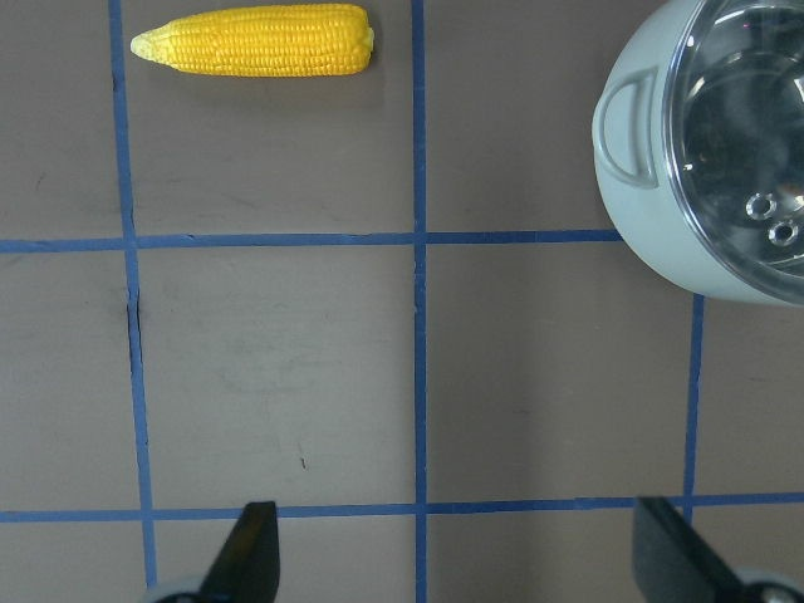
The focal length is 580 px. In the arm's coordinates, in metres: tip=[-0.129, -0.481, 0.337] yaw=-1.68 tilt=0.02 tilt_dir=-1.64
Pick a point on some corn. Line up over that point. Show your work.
Corn: at (258, 42)
Spot straight below the gripper: (412, 329)
Offset right in the picture ≈ -0.113 m
Offset up in the picture ≈ 0.220 m
Picture right, in the arm's axes = (cos(yaw), sin(yaw)) = (cos(-1.68), sin(-1.68)) = (-0.109, -0.994)
Picture up, in the arm's axes = (-sin(yaw), cos(yaw)) = (0.994, -0.109)
Move = offset right × picture right + offset up × picture up = -0.113 × (-0.109, -0.994) + 0.220 × (0.994, -0.109) = (0.231, 0.088) m
New position = tip + move = (-0.129, -0.481) + (0.231, 0.088) = (0.102, -0.393) m
Distance to move = √(0.231² + 0.088²) = 0.247 m
Lined up to begin with (within 0.02 m)? 0.247 ≥ 0.02, so no
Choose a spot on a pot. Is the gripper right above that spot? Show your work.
Pot: at (652, 212)
Spot straight below the gripper: (412, 329)
Offset right in the picture ≈ 0.157 m
Offset up in the picture ≈ 0.093 m
Picture right, in the arm's axes = (cos(yaw), sin(yaw)) = (cos(-1.68), sin(-1.68)) = (-0.109, -0.994)
Picture up, in the arm's axes = (-sin(yaw), cos(yaw)) = (0.994, -0.109)
Move = offset right × picture right + offset up × picture up = 0.157 × (-0.109, -0.994) + 0.093 × (0.994, -0.109) = (0.075, -0.166) m
New position = tip + move = (-0.129, -0.481) + (0.075, -0.166) = (-0.054, -0.647) m
Distance to move = √(0.075² + (-0.166)²) = 0.182 m
Lined up (within 0.02 m)? 0.182 ≥ 0.02, so no
